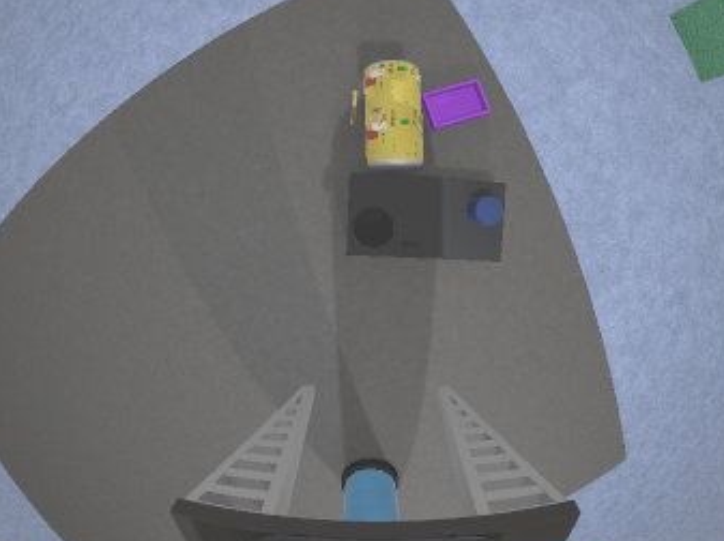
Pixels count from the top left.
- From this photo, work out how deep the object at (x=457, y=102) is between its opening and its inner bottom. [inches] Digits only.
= 0.6
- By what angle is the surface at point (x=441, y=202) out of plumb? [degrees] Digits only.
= 90
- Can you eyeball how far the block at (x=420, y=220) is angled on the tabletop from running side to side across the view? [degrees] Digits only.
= 2
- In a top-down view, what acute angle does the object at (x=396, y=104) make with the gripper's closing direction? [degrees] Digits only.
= 88
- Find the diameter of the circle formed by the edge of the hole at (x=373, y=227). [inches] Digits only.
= 1.8
